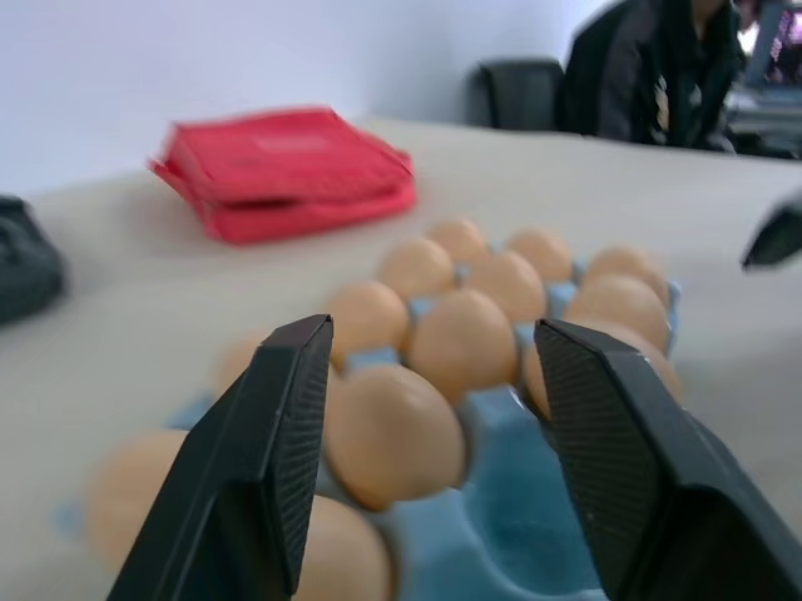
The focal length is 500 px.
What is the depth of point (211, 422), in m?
0.066
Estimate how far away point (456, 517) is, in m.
0.116
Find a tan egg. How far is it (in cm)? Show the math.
Pixel: (390, 432)
Opposite edges: (394, 366), (394, 502)
Apparent size = 502 − 366 = 136 px
True size ≈ 3.6 cm
Depth = focal length × true size ÷ apparent size = 500 × 3.6 ÷ 136 = 13.2 cm
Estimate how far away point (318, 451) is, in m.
0.095
